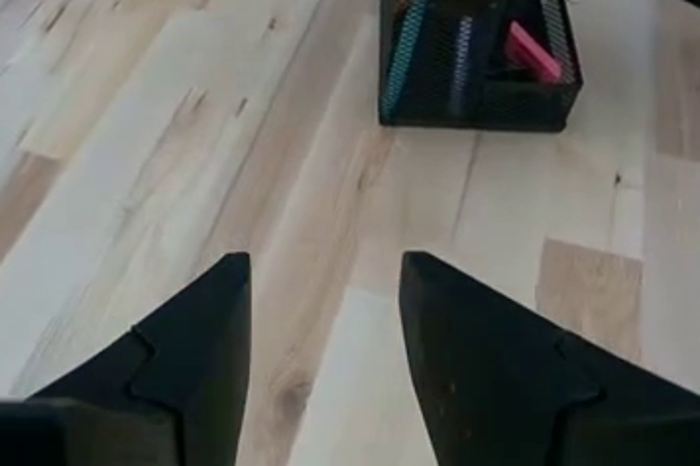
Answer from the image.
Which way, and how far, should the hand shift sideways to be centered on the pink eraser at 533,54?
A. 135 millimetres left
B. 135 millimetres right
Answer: B. 135 millimetres right
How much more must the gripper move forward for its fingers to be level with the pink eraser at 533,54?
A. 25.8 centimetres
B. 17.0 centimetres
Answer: A. 25.8 centimetres
